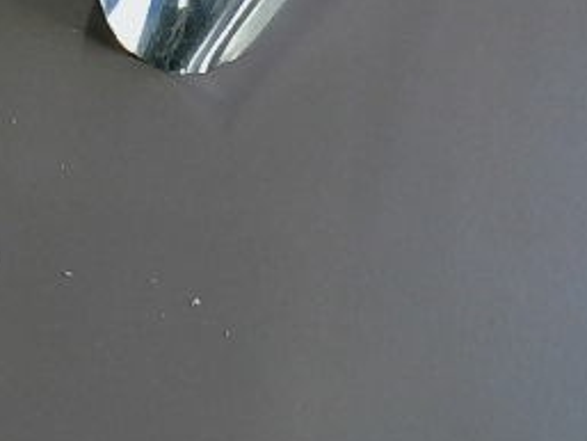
(1) how far between the spot at pixel (x=512, y=151) and the spot at pixel (x=327, y=346)
(Unit: cm)
Solution: 11.3 cm.
(2) Please compute the straight-line distance between the spot at pixel (x=469, y=273) and the spot at pixel (x=85, y=346). (Unit: cm)
Solution: 15.9 cm.
(3) Straight-line distance, the spot at pixel (x=62, y=179) to the spot at pixel (x=21, y=375), in cm?
Solution: 8.0 cm.
(4) Please report the distance between the lens and the spot at pixel (x=21, y=375). (Unit: cm)
Solution: 39.7 cm.
(5) Report the depth value at the spot at pixel (x=3, y=163). (Unit: cm)
Solution: 41.2 cm.
(6) How far away from the viewer does the spot at pixel (x=85, y=346) sit, in cm?
Solution: 40.5 cm.
(7) Along the viewing direction, how far away is the spot at pixel (x=327, y=346), in cm?
Solution: 42.4 cm.
